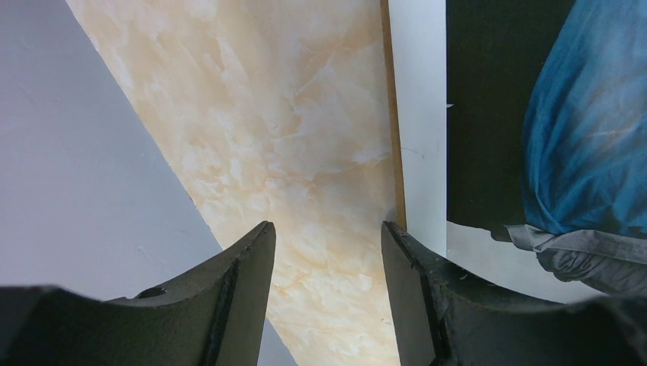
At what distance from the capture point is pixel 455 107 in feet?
0.353

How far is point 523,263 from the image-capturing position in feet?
0.408

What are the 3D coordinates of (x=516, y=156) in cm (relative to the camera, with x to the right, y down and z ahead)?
(6.1, -0.9, 10.6)

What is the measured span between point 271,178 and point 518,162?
0.110 metres

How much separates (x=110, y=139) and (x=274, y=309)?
0.167 metres

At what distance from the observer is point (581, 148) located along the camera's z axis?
0.317 feet

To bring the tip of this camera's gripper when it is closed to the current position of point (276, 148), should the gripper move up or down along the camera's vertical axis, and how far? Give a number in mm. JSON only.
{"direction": "up", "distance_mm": 36}

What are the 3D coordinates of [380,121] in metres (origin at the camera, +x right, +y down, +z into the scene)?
(0.019, -0.023, 0.125)

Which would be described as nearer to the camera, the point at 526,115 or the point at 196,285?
the point at 196,285

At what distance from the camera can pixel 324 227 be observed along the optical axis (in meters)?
0.169

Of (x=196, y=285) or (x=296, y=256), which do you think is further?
(x=296, y=256)

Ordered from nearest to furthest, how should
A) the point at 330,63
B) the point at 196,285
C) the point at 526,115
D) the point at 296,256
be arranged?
the point at 196,285
the point at 526,115
the point at 330,63
the point at 296,256

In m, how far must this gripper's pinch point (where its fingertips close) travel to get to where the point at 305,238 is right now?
0.036

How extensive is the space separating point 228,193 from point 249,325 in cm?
10.5

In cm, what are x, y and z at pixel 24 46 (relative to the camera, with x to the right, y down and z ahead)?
(-18.7, -8.4, 20.0)

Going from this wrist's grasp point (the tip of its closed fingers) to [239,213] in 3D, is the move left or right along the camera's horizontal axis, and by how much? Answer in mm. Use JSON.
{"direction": "left", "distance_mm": 54}

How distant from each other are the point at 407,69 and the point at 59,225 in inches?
8.93

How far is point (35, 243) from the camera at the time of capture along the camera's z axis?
0.639ft

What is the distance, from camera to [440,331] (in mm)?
72

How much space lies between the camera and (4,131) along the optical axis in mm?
190

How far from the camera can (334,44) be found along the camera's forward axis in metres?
0.118

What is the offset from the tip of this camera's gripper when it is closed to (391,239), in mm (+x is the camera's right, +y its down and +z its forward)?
(25, 3, -20)

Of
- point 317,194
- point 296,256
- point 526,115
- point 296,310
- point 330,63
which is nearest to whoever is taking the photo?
point 526,115

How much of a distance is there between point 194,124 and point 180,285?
121 millimetres

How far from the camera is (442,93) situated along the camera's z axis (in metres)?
0.107

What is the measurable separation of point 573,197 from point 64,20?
0.261 meters

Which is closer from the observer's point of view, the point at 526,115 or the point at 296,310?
the point at 526,115
